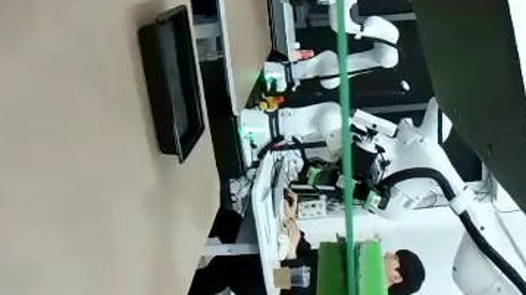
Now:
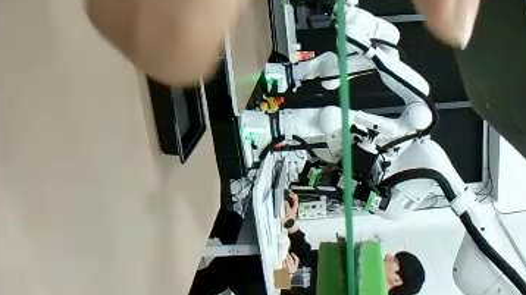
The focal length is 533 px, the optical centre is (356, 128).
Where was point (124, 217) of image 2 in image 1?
[122, 217]
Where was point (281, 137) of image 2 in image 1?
[280, 136]
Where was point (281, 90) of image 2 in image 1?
[280, 89]
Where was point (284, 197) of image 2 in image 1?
[283, 196]
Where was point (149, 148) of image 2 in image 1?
[147, 148]
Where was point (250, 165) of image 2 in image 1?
[249, 164]
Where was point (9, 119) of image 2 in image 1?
[7, 119]
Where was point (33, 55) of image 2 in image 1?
[31, 55]
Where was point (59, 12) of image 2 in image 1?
[57, 12]
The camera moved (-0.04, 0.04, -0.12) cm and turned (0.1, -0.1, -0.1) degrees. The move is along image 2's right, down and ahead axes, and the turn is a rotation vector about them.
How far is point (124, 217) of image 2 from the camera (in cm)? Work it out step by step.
Match in image 1: (122, 217)
Lens distortion: too large to triangulate
Estimated depth ~ 50.8 cm
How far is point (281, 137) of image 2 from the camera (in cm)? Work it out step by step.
Match in image 1: (280, 136)
Lens distortion: small
Corrected for the turn = (280, 136) rotated by (-0.1, 0.1, 0.1) degrees = (281, 137)
Disparity in x = 281 - 281 = 0 px, too small to triangulate
Estimated depth ~ 198.2 cm
